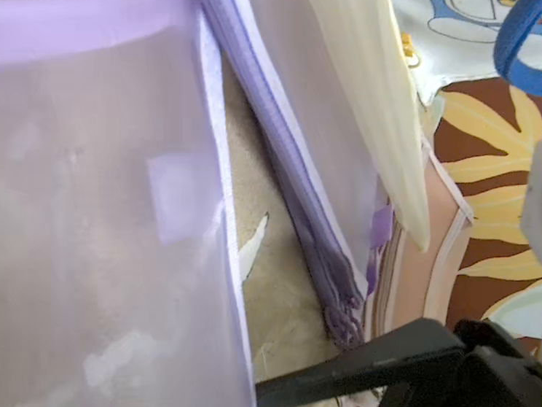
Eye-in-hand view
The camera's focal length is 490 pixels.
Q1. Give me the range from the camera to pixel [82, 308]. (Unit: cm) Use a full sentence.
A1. Along the camera's viewing axis, pixel [82, 308] is 10.3 cm out.

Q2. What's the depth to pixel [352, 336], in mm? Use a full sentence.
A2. From where the picture was taken, pixel [352, 336] is about 249 mm away.

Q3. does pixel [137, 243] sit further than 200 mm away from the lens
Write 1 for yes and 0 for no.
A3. 0

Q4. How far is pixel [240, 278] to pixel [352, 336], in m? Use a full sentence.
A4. Pixel [240, 278] and pixel [352, 336] are 0.102 m apart.

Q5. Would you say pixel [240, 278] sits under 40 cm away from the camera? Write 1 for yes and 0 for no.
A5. 1

